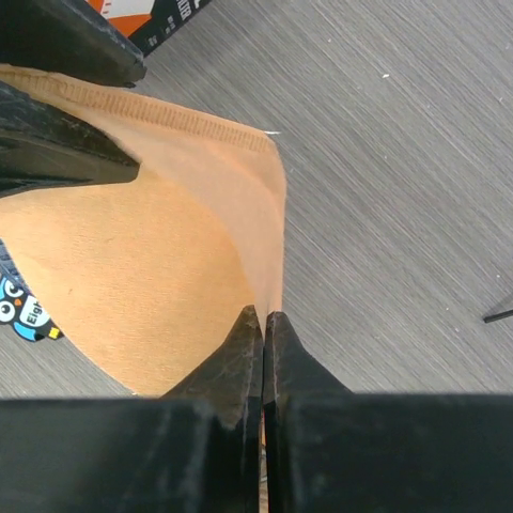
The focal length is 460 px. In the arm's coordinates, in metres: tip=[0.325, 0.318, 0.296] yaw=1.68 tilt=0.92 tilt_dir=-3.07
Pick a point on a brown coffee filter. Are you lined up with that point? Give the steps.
Brown coffee filter: at (149, 253)
Going straight down, the gripper lands at: (255, 294)
Offset right in the image ≈ -0.038 m
Offset up in the image ≈ 0.021 m
Image right, in the arm's axes = (cos(yaw), sin(yaw)) = (cos(1.68), sin(1.68)) = (-0.109, 0.994)
Image up, in the arm's axes = (-sin(yaw), cos(yaw)) = (-0.994, -0.109)
Move = offset right × image right + offset up × image up = -0.038 × (-0.109, 0.994) + 0.021 × (-0.994, -0.109) = (-0.017, -0.040) m
Target = tip + move = (0.325, 0.318) + (-0.017, -0.040) = (0.308, 0.278) m
Length of the move = √((-0.017)² + (-0.040)²) = 0.043 m
Lined up (within 0.02 m)? 0.043 ≥ 0.02, so no
